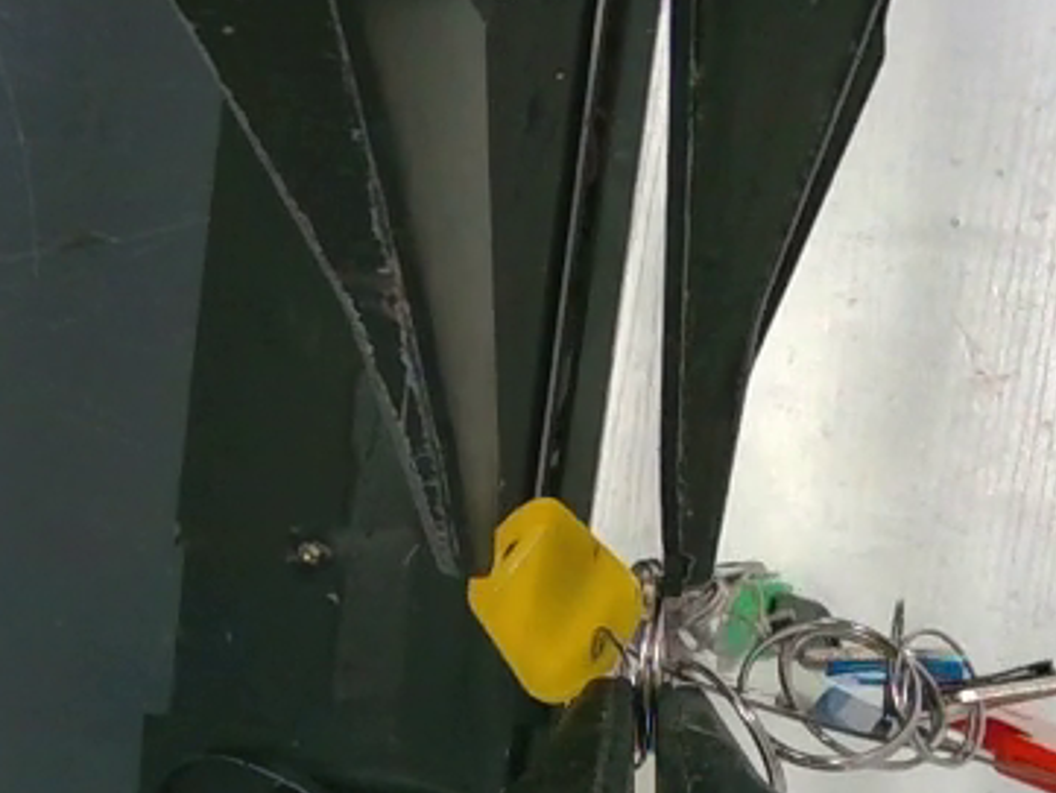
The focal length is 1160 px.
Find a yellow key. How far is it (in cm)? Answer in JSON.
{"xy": [557, 598], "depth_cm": 16.3}
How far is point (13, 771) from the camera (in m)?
0.446
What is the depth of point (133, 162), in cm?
42.7
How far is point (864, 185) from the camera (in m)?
0.377
